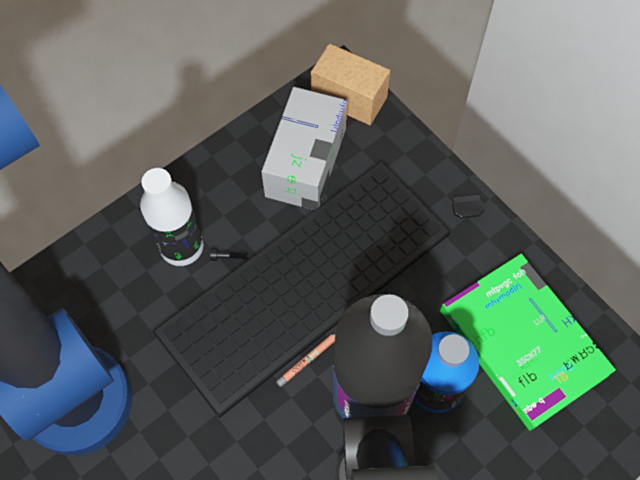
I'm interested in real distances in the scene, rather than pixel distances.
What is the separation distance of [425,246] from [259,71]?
4.330 ft

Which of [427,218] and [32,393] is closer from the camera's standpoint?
[32,393]

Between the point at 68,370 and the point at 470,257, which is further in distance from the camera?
the point at 470,257

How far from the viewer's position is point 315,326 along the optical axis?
98.4 cm

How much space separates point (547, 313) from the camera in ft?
3.220

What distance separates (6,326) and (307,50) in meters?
1.651

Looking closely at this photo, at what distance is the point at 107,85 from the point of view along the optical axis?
2217 mm

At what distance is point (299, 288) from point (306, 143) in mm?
177

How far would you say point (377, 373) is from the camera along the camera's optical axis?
0.724 m

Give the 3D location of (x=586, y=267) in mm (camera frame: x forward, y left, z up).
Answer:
(1725, -547, -56)

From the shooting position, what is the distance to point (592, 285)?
1.751 meters

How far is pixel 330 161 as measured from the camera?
1051mm

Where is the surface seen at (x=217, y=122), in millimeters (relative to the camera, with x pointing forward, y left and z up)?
(2169, 265, 303)

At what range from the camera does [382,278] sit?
101.1 cm

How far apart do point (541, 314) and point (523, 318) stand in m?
0.022

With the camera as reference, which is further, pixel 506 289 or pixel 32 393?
pixel 506 289

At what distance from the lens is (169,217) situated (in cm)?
92.0

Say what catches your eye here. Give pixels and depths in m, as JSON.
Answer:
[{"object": "bottle", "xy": [170, 218], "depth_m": 0.921}]
